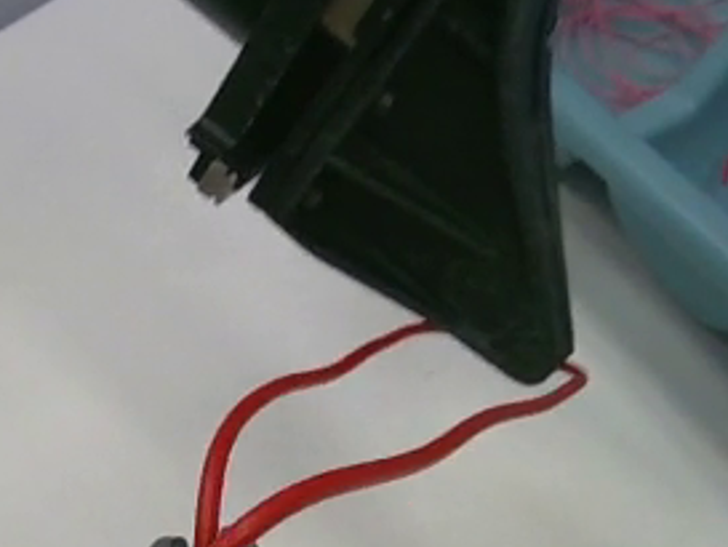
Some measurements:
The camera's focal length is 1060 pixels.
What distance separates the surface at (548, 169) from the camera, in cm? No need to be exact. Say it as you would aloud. twenty-five centimetres
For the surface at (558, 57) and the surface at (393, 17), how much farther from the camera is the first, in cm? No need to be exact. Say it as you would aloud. thirty-five centimetres
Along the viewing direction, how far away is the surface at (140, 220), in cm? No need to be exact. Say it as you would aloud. fifty-six centimetres
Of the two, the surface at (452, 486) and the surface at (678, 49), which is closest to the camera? the surface at (452, 486)
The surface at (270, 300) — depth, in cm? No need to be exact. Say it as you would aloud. fifty-one centimetres
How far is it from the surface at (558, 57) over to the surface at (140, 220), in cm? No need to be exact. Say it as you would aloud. twenty-three centimetres
